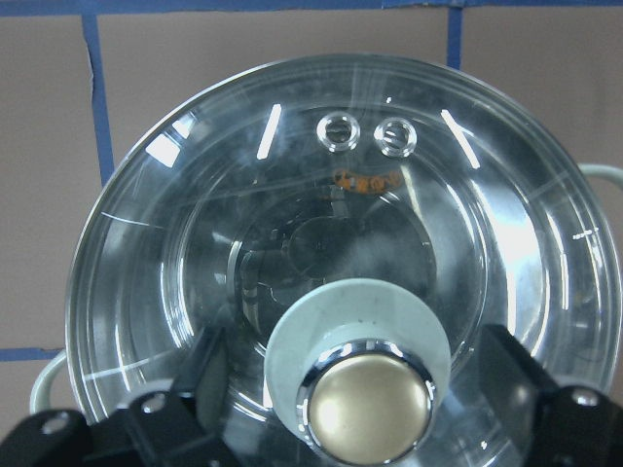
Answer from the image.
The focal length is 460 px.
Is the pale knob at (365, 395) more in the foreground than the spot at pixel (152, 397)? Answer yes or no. no
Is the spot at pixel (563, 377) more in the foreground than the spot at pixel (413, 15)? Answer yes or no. yes
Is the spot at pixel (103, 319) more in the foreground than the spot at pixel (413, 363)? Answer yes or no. no
